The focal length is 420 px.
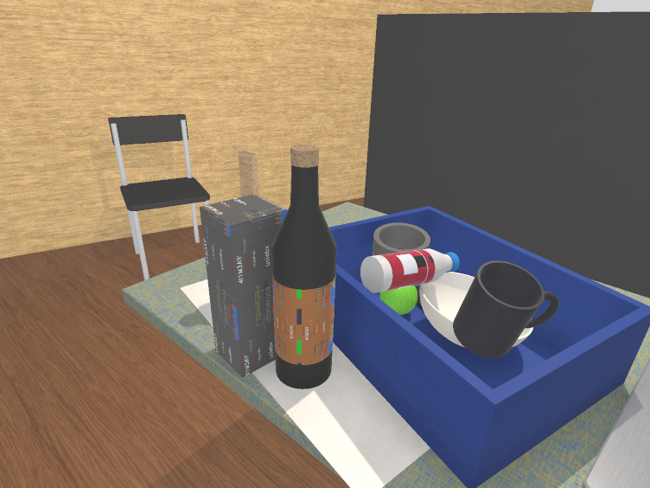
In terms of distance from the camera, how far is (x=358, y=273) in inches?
30.10

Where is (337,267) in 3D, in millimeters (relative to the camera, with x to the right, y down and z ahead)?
(17, 33, 578)

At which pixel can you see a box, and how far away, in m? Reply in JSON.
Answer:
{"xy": [241, 278], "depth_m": 0.490}

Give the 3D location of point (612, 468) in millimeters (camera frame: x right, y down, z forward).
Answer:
(300, 235, 429)

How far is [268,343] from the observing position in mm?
560

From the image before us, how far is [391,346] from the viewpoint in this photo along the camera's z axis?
48.5cm

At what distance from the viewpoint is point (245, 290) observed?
50.0cm

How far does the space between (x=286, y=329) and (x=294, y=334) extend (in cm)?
1.1

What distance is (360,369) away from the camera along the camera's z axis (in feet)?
1.851

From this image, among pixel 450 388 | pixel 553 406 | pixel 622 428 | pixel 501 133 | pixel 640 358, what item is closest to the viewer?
pixel 450 388

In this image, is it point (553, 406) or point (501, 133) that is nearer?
point (553, 406)

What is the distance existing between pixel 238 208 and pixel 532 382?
0.362 m

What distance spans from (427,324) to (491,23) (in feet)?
2.155

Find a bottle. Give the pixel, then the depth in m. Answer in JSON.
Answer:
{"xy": [303, 280], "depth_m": 0.464}

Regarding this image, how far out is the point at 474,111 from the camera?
954 millimetres

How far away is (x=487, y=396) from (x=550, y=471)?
15.6cm

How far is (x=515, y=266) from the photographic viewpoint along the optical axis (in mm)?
492

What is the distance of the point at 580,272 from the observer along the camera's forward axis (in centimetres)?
90.9

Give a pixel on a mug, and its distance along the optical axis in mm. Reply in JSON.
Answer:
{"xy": [496, 318], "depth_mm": 457}
